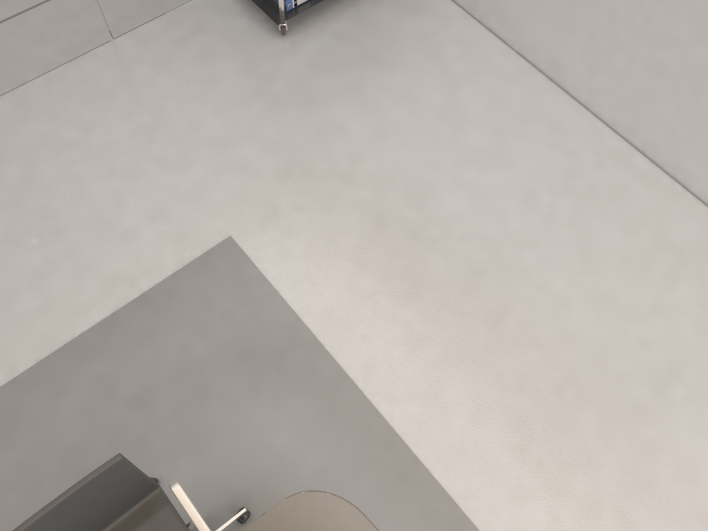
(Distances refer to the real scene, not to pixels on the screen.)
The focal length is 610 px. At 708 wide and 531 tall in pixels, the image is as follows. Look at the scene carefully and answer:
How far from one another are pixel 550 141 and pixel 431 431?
1787mm

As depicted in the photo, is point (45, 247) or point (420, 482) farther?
point (45, 247)

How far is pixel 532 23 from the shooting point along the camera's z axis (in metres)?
3.53

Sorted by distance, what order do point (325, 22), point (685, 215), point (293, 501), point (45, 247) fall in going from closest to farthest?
point (293, 501)
point (45, 247)
point (685, 215)
point (325, 22)

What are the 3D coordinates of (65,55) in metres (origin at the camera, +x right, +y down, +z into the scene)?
(-1.67, -1.21, 3.55)

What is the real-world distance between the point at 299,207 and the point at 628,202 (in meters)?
1.76

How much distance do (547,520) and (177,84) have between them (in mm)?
2967

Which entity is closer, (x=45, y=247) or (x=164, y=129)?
(x=45, y=247)

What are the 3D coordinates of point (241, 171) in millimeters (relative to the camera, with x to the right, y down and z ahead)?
(-603, -503, 3291)

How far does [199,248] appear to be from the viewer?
10.1 feet

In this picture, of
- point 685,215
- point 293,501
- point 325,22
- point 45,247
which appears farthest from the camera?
point 325,22

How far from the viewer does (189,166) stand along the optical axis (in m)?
3.30

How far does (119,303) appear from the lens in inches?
115

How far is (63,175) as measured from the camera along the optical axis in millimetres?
3240

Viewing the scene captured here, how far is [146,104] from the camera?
3471mm

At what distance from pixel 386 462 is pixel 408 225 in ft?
3.91

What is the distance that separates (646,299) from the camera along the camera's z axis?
304cm

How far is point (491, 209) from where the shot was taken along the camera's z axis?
324 cm

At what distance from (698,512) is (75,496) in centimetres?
244

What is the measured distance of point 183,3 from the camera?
3.83 meters

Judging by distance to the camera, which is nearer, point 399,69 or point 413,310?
point 413,310

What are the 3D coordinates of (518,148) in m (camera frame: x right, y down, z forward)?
(0.92, -0.66, 3.43)

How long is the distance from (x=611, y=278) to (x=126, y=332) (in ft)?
7.80
